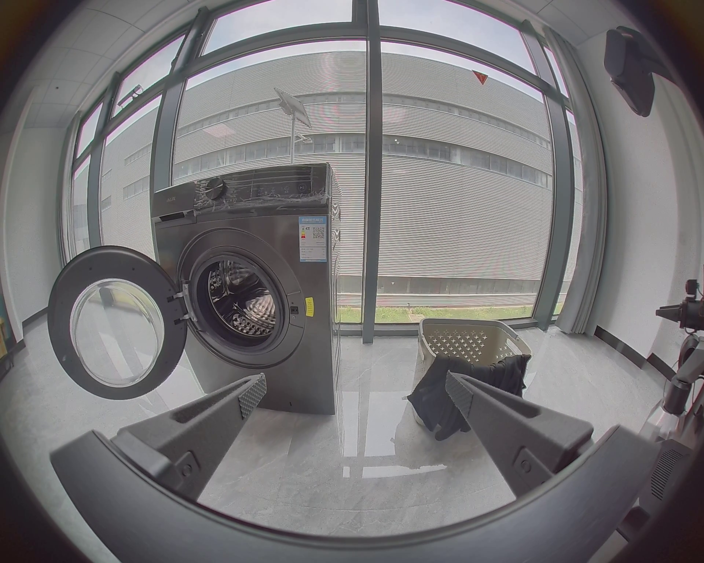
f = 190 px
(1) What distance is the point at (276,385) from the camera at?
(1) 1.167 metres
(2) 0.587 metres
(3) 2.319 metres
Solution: (2) 0.587 metres
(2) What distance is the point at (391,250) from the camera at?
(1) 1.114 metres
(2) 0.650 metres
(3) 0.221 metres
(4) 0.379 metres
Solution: (1) 1.114 metres
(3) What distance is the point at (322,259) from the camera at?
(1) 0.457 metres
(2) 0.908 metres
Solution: (1) 0.457 metres
